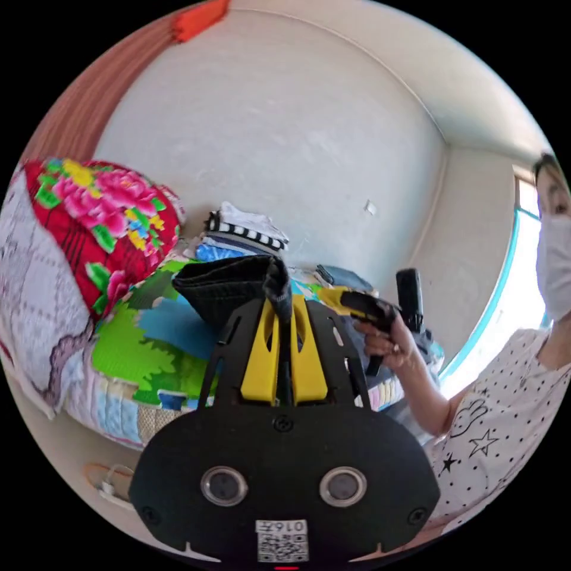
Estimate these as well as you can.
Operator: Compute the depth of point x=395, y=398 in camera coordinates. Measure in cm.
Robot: 51.4
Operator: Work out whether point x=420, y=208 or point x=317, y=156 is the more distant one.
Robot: point x=420, y=208
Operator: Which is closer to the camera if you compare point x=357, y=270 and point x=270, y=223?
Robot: point x=270, y=223
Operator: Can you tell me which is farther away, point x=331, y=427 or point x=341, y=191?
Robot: point x=341, y=191
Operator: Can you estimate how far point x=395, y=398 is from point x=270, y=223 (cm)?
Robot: 128.4
